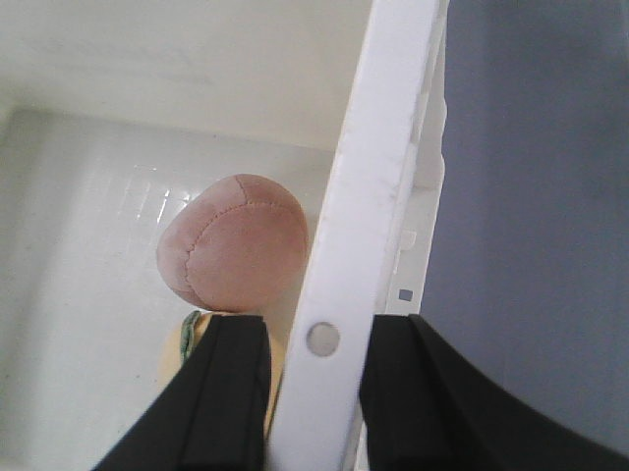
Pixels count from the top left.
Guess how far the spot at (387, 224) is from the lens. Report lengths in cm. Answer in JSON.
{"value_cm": 10.0}
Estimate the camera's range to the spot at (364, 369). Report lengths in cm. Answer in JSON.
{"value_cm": 9.3}
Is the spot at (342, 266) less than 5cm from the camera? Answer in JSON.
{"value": false}
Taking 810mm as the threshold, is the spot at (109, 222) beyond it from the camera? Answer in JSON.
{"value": false}
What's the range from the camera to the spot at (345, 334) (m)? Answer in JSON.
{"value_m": 0.093}
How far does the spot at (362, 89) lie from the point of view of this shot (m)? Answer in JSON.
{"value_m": 0.110}
